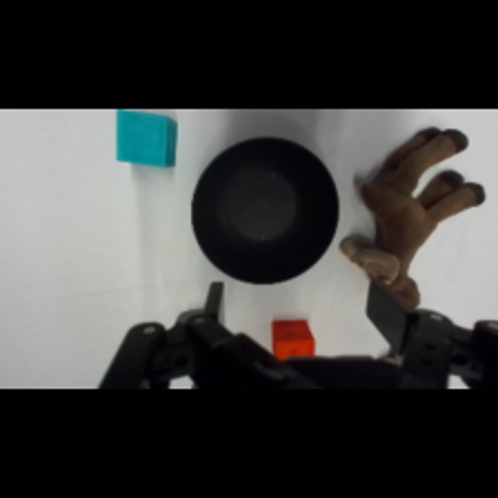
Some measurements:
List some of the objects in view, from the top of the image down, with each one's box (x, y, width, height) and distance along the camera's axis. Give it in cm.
teal block: [118, 109, 60, 58]; 31.7 cm
brown plush toy: [342, 129, 143, 178]; 33.7 cm
black bowl: [191, 138, 147, 147]; 38.3 cm
red block: [273, 320, 43, 40]; 39.3 cm

